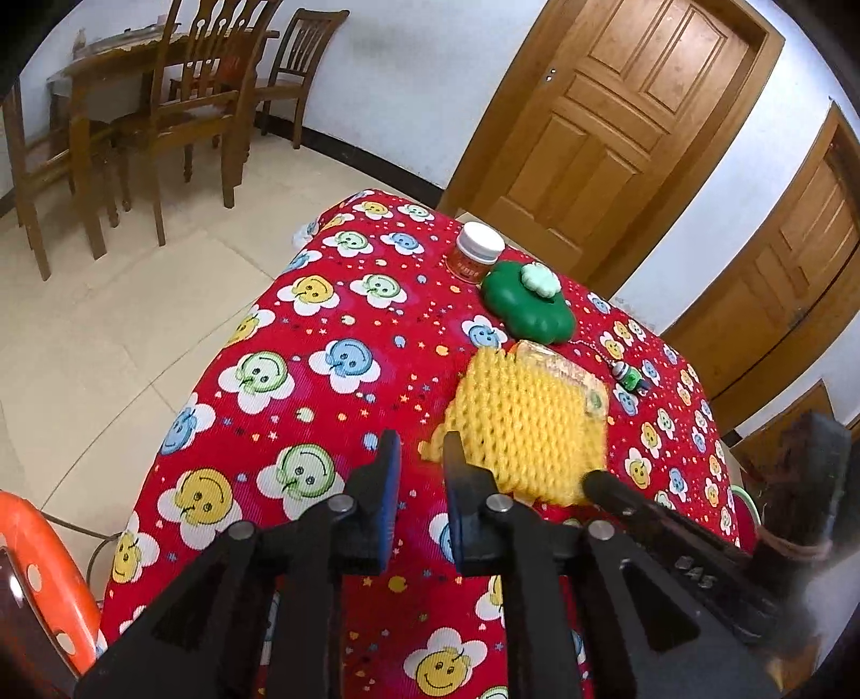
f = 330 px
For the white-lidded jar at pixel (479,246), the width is 3.8 cm.
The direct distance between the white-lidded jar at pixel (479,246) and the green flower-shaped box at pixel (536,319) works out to 7.6 cm.
